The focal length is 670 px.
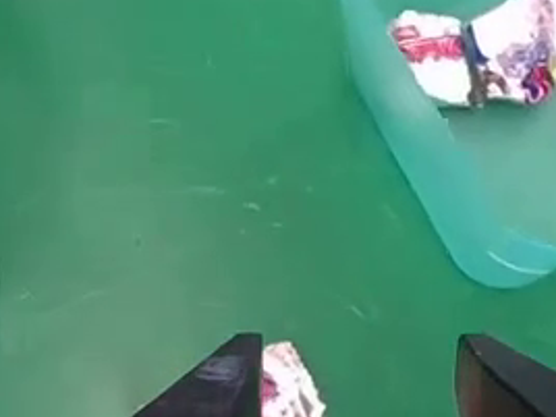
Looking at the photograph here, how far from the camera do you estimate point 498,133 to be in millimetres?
248

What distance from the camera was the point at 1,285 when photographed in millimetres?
236

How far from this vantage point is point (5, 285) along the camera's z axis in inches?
9.29

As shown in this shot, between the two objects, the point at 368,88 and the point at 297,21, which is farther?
the point at 297,21

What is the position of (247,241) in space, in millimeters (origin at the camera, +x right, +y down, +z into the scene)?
(-10, 12, 238)

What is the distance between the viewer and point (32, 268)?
23.8 cm

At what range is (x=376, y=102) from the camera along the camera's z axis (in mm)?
240

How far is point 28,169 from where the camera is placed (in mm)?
253

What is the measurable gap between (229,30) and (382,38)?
89 millimetres

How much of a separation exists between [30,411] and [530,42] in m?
0.219

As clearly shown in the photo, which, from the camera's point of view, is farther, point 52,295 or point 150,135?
point 150,135

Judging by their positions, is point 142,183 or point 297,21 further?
point 297,21

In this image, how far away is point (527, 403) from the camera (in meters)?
0.078

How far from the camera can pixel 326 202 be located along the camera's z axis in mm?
243

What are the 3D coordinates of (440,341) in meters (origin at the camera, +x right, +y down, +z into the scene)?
(0.055, 0.044, 0.222)

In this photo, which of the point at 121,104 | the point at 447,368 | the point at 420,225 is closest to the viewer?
the point at 447,368

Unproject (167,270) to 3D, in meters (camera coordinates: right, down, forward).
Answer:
(-0.038, 0.022, 0.236)

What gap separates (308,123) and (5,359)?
0.440 feet

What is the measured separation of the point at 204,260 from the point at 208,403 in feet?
0.526

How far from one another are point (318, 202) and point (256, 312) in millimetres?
46

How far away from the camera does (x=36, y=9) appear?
280 mm

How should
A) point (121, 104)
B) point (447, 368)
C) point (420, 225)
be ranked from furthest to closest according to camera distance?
point (121, 104) → point (420, 225) → point (447, 368)

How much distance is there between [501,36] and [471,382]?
190mm
